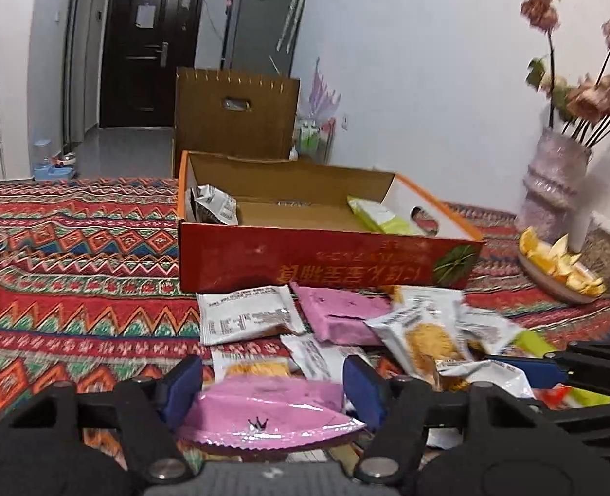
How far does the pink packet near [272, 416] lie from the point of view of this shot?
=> About 4.6 in
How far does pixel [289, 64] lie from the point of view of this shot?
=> About 107.1 in
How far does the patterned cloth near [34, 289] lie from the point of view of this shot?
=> About 10.2 in
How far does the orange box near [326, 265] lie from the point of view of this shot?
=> About 12.9 in
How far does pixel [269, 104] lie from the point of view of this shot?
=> About 43.3 in
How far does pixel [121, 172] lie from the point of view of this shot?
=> About 103.4 in
